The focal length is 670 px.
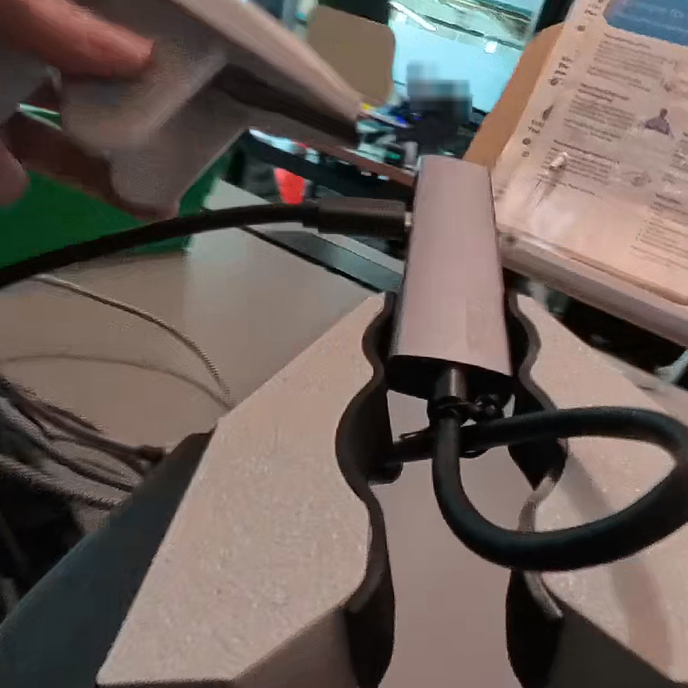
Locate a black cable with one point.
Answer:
[85, 253]

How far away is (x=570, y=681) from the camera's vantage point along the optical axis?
6.8cm

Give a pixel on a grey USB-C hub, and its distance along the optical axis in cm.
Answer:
(452, 245), 14.5 cm

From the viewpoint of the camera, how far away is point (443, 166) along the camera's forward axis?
18.5cm

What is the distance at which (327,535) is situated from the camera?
0.079m

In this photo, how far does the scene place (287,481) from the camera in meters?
0.087

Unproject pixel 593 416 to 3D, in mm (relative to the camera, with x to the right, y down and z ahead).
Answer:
(34, 10, 86)

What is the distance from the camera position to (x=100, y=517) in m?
0.258

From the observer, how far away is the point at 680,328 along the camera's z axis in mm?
468

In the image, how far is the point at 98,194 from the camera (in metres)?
0.238

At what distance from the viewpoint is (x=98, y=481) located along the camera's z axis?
0.271 m
